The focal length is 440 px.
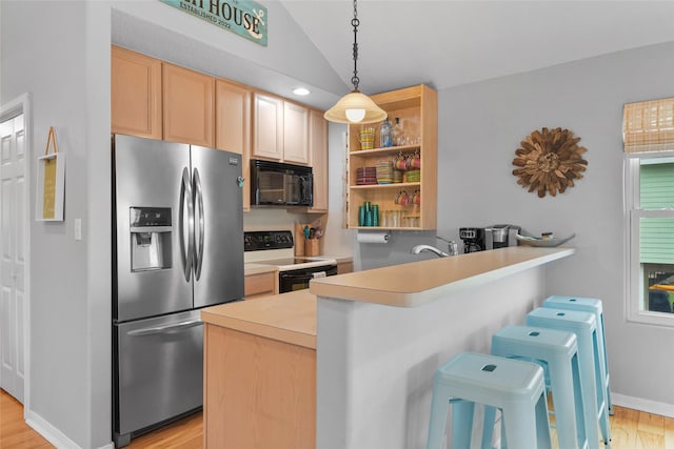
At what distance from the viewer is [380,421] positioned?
1368mm

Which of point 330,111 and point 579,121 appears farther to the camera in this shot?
point 579,121

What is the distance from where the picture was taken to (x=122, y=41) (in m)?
2.68

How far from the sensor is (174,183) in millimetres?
2635

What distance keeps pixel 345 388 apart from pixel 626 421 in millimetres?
2396

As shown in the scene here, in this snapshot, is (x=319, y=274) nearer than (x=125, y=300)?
No

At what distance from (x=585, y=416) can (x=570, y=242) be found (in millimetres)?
1407

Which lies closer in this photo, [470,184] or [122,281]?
[122,281]

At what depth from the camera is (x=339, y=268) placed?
407 cm

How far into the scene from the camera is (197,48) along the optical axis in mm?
2818

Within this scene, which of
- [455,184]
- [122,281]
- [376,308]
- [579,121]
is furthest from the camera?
[455,184]

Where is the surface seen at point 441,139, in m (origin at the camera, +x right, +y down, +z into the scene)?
(0.87, -0.71, 3.65)

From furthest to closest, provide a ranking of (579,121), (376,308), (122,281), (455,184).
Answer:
1. (455,184)
2. (579,121)
3. (122,281)
4. (376,308)

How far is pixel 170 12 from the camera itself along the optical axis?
8.50 ft

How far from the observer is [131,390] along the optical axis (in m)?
2.42

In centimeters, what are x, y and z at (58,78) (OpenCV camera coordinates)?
(-154, -81, 244)

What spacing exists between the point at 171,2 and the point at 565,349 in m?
2.73

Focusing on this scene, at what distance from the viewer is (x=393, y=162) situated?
3793 millimetres

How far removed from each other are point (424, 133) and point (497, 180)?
676 millimetres

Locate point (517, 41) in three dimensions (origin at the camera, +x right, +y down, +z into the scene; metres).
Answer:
(1.25, -1.27, 3.05)

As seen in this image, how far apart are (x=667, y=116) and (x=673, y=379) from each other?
1.62 meters

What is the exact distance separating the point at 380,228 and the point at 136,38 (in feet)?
7.46

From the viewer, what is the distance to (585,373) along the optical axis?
78.5 inches
